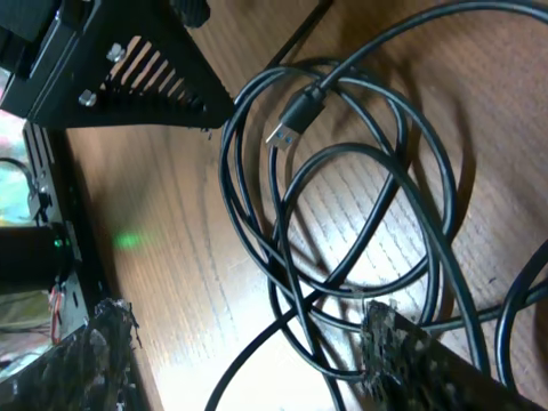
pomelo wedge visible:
0
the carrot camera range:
not in frame
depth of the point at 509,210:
156mm
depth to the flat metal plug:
176mm
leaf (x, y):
not found
